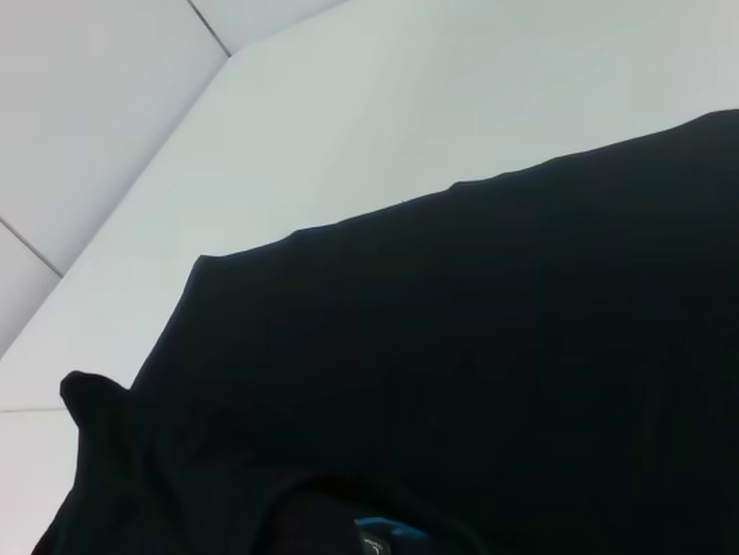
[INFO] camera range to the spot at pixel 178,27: 107.5 cm
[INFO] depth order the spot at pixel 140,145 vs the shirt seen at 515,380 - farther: the spot at pixel 140,145
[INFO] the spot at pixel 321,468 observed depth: 47.2 cm
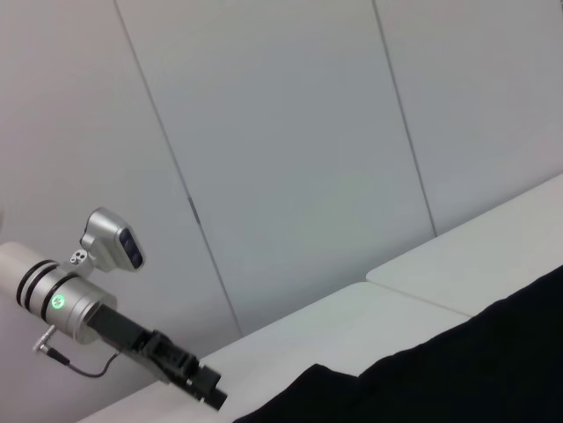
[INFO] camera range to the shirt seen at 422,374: 56.0 cm
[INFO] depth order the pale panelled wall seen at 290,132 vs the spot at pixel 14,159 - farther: the pale panelled wall seen at 290,132
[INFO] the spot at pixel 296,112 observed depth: 86.3 cm
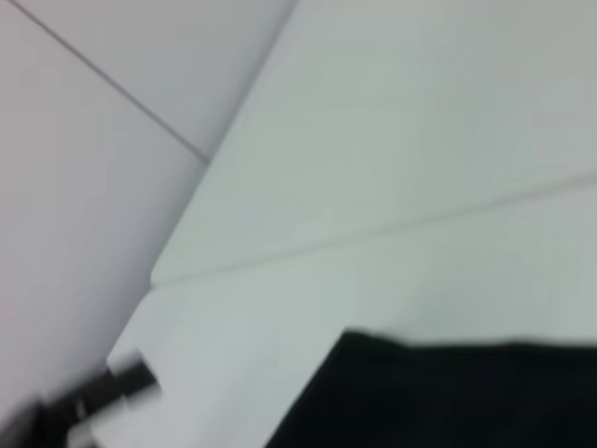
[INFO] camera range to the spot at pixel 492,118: 57.5 cm
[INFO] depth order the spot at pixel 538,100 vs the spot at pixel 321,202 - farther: the spot at pixel 321,202
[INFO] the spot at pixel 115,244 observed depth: 93.2 cm
